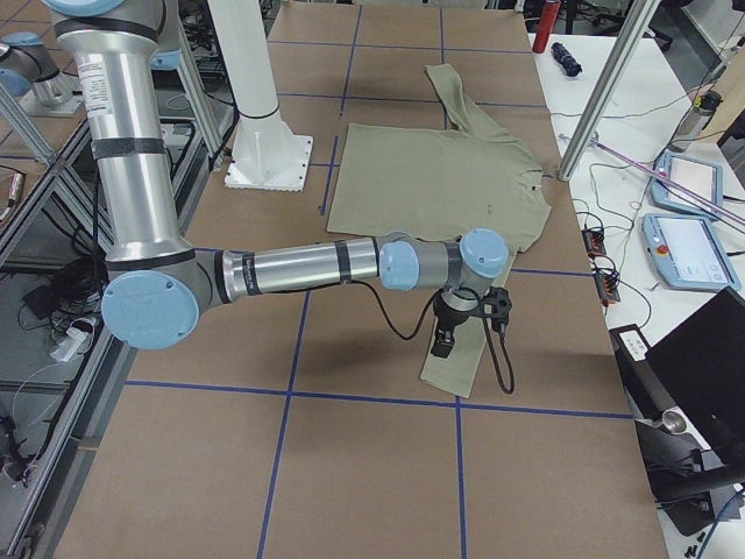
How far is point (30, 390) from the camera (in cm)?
177.7
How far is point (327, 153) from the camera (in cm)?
151.8
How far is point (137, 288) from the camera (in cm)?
56.0
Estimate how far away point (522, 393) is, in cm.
102.4
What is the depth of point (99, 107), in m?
0.54
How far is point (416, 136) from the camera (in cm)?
157.1
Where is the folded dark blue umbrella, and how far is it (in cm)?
(570, 65), 197.0 cm
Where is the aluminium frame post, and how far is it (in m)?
(565, 165), 1.383 m
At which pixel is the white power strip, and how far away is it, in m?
(64, 351), 1.841 m
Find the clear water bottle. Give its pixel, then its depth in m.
(702, 110), 1.552 m
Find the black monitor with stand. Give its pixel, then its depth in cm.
(686, 395), 92.6 cm
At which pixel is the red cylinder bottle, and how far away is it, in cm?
(547, 19), 197.9 cm
